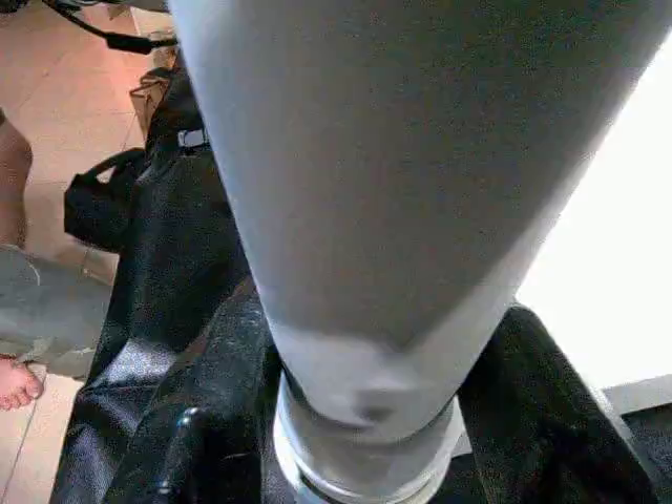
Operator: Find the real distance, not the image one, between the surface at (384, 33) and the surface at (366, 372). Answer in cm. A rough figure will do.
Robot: The direct distance between the surface at (384, 33) and the surface at (366, 372) works out to 5 centimeters.
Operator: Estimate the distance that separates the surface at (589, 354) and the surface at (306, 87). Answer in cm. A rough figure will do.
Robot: A string stretched from the surface at (589, 354) to the surface at (306, 87) would measure 20 centimeters.
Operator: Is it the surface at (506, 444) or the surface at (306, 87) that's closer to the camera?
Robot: Measured from the camera, the closer of the surface at (506, 444) and the surface at (306, 87) is the surface at (306, 87).
